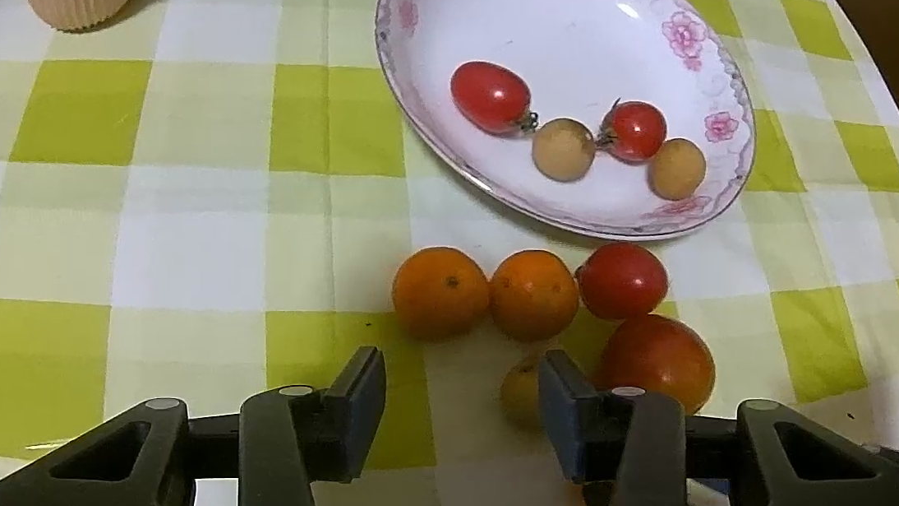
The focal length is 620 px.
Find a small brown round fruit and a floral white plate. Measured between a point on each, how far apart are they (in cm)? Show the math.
Small brown round fruit: pixel (680, 165), depth ≈ 24.2 cm
Floral white plate: pixel (551, 6), depth ≈ 30.2 cm
Offset across the image ≈ 9.9 cm
Depth offset = 30.2 − 24.2 = 6.0 cm
Distance = √(offset across the image² + depth offset²) = √(9.9² + 6.0²) = 11.6 cm
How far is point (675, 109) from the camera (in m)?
0.290
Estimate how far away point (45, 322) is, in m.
0.172
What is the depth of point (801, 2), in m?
0.386
